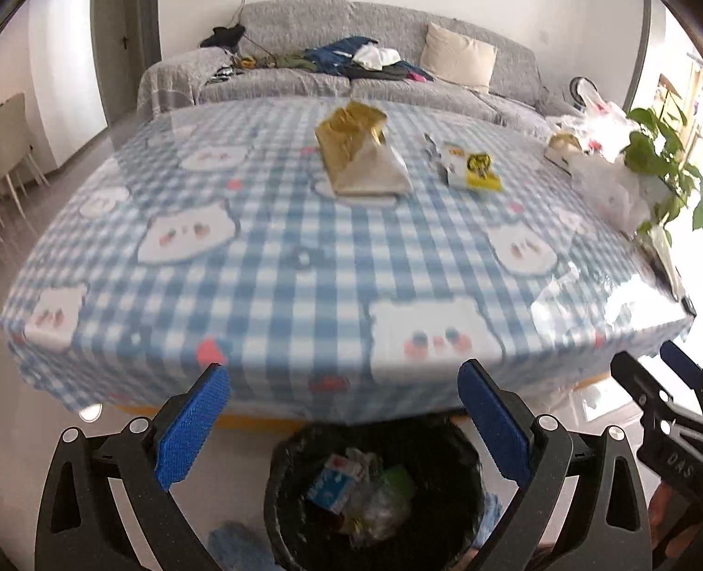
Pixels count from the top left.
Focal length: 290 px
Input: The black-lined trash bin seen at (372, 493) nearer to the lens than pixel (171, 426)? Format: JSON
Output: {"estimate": false}
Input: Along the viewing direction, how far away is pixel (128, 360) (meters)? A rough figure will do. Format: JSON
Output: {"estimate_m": 0.15}
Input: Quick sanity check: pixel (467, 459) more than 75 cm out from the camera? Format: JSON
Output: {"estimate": false}
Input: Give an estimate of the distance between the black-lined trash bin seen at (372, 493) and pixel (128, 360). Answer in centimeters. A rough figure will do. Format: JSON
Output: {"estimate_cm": 43}
